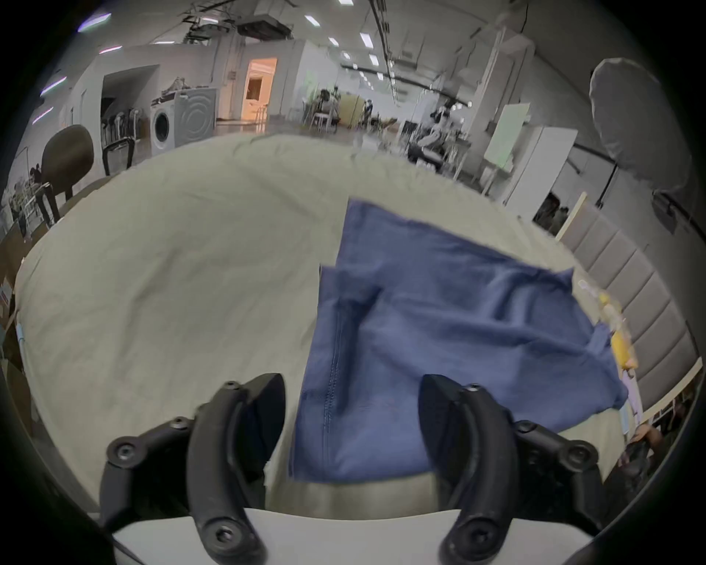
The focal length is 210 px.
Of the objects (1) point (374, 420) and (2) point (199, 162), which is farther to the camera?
(2) point (199, 162)

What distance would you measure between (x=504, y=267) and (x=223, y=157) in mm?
684

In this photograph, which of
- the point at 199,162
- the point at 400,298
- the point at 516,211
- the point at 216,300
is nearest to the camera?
the point at 216,300

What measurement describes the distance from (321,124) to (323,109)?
2.166 feet

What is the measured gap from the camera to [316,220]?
267 mm

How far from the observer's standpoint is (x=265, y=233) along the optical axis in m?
0.226

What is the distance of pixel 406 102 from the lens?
16.190ft

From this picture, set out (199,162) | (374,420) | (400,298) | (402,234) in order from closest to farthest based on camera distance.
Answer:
(374,420) < (400,298) < (402,234) < (199,162)

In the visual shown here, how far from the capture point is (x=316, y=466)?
0.088 metres

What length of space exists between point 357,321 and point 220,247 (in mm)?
165

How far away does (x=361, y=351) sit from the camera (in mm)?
149

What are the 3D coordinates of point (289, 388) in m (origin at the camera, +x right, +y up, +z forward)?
(-0.041, -0.068, 0.121)

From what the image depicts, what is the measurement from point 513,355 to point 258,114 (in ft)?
25.099

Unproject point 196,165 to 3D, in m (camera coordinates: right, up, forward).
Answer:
(-0.378, 0.285, 0.360)

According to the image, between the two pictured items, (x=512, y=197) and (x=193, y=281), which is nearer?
(x=193, y=281)

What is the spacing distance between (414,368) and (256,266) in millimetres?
165

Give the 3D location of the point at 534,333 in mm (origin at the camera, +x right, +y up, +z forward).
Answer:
(217, -60, 185)

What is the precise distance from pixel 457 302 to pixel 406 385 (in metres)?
0.119

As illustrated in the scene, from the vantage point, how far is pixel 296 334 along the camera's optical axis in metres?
0.150

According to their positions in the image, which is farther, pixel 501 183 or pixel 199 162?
pixel 501 183

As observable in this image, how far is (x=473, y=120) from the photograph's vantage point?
12.294 feet

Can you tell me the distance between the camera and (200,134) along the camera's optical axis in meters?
1.466

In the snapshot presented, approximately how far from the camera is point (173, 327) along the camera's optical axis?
122 mm
